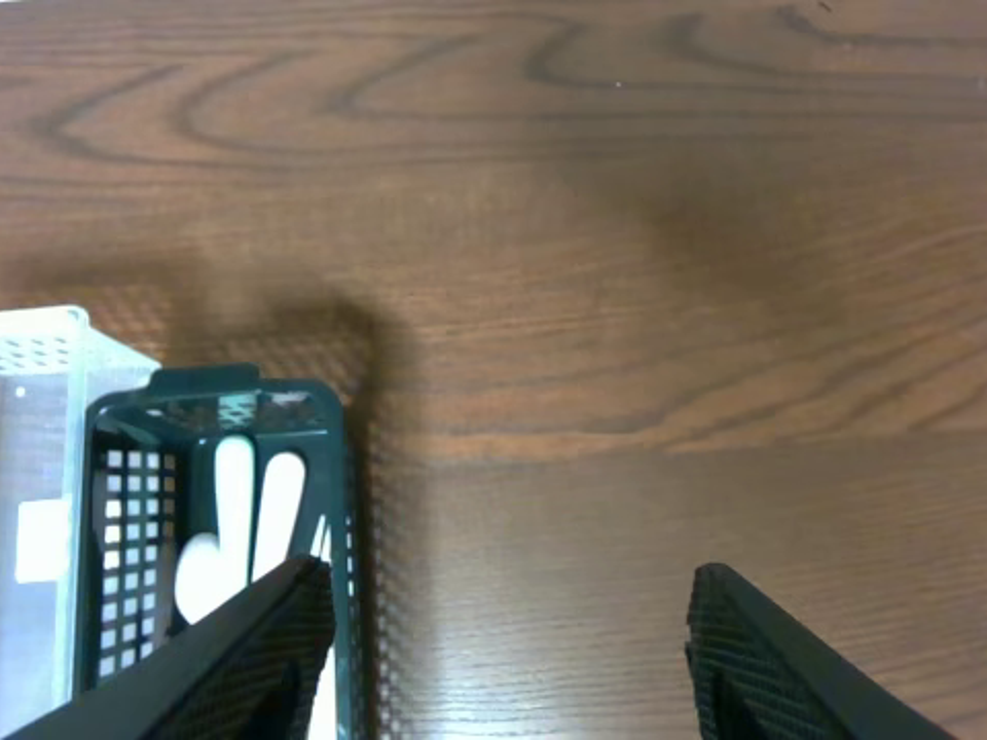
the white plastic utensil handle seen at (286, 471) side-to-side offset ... Left 5.0 in.
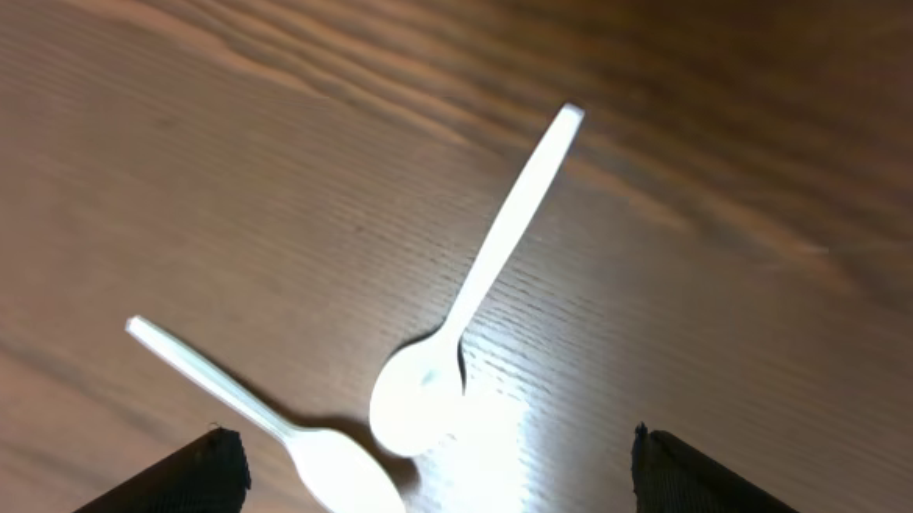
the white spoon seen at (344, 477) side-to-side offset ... Left 1.6 in.
